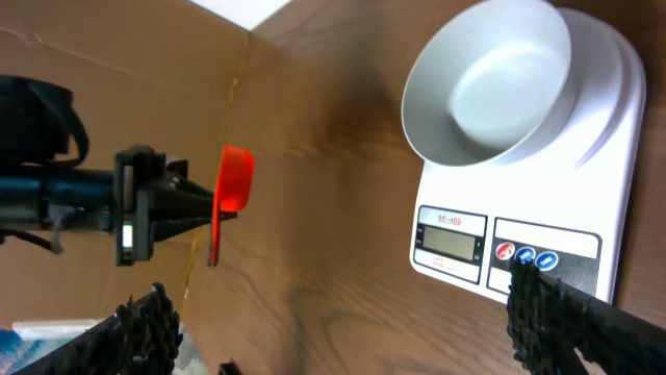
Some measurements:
the blue button at x=546, y=259 horizontal offset from tool tip:
14.6cm right
distance from fingertips to the white scale at x=535, y=209:
20.4cm
distance from camera to the blue button at x=546, y=259:
22.7cm
